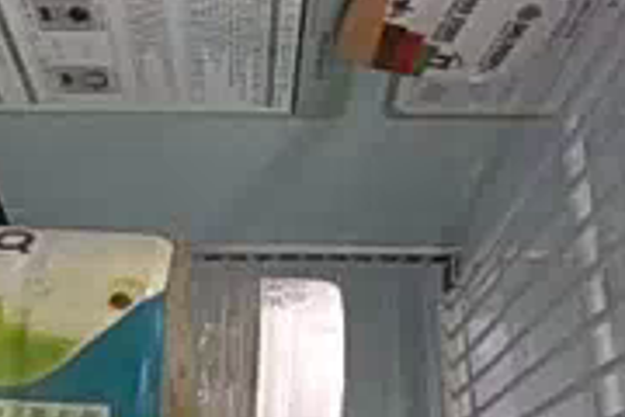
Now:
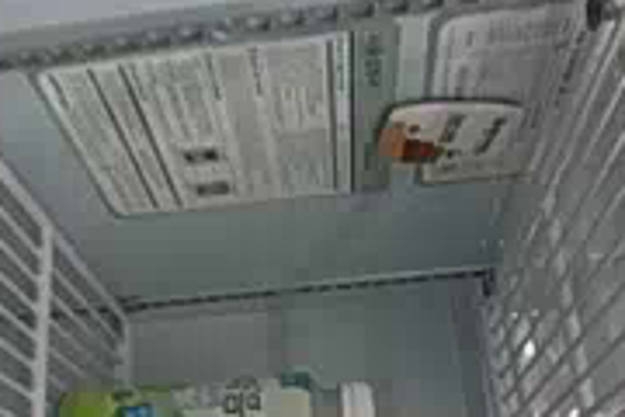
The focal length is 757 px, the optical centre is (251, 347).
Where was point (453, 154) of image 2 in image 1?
[449, 64]
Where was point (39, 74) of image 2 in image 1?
out of view
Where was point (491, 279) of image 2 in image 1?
[456, 268]
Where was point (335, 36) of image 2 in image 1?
out of view
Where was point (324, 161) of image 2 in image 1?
[256, 53]
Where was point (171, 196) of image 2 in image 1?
[20, 83]
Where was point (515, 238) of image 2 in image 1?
[504, 211]
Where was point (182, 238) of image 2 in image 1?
[41, 159]
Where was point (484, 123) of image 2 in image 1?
[507, 12]
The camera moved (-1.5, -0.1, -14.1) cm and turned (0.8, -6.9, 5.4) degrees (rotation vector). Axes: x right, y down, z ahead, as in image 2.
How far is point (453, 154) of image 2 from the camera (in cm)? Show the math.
In image 1: (449, 64)
Lens distortion: small
Corrected for the turn = (449, 64) rotated by (-0.8, 6.9, -5.4) degrees = (520, 43)
Shift in y = 43 − 154 = -111 px
Pixels from centre = 43 − 347 = -304 px
Depth = (focal length × move down − pixels from centre × move ahead) / shift = (757 × (-0.1) − (-304) × (-14.1)) / (-111) = (-75.7 − 4286.4) / (-111) = -4362.1 / (-111) = 39.3 cm
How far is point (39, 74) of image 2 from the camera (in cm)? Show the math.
In image 1: out of view, so can't triangulate
Estimated depth ≈ 33.4 cm
